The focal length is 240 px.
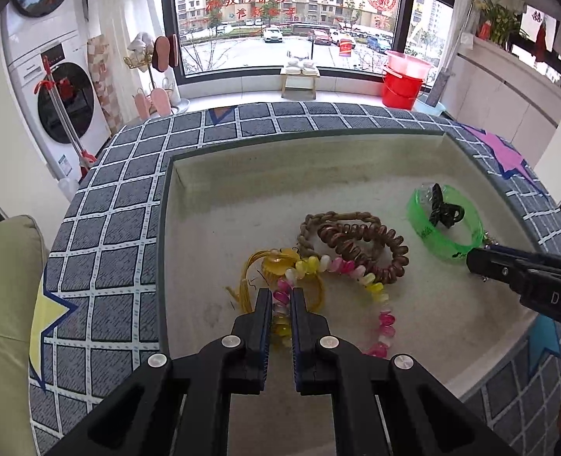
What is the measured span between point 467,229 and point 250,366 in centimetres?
20.8

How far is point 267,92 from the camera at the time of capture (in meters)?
1.624

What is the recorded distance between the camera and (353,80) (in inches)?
62.39

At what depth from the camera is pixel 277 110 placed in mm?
276

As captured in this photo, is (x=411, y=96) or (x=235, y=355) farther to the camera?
(x=411, y=96)

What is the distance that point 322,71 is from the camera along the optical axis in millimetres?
1538

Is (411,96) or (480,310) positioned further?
(411,96)

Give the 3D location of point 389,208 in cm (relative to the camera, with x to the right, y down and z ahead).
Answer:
(8.8, -1.6, 17.8)

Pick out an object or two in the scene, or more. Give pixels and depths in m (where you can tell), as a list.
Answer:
- pastel bead bracelet (376, 291)
- beige tray (171, 217): 0.145 m

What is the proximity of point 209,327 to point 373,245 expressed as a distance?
11.6 cm

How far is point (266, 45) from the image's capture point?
1.427m

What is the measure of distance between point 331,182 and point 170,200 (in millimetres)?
126

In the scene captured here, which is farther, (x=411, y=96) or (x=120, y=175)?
(x=411, y=96)

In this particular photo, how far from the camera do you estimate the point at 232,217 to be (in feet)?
0.561

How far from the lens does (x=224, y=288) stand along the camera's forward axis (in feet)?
0.453

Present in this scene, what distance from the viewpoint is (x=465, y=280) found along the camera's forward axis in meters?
0.138

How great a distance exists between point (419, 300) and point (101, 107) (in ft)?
6.024

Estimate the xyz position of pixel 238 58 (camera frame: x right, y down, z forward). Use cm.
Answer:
(-32.6, -130.5, 148.0)
